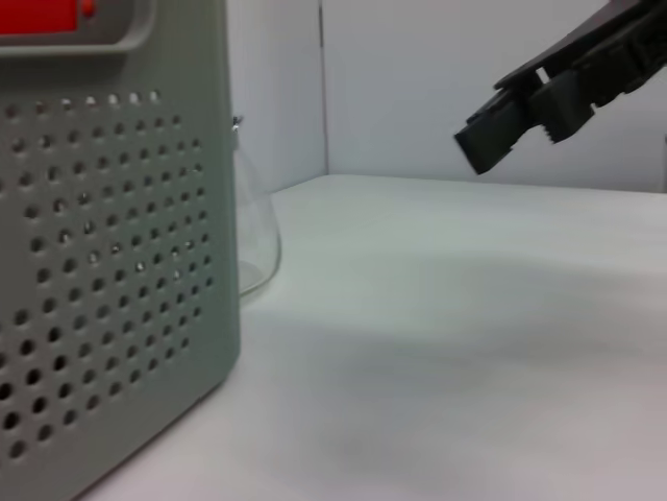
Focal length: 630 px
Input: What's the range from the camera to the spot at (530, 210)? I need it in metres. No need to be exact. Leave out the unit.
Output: 0.60
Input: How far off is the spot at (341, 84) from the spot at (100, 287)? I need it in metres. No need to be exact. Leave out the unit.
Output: 0.62
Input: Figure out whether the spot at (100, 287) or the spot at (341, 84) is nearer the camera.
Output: spot at (100, 287)
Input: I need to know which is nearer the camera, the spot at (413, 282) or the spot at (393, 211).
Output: spot at (413, 282)
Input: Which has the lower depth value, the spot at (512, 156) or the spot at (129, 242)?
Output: spot at (129, 242)
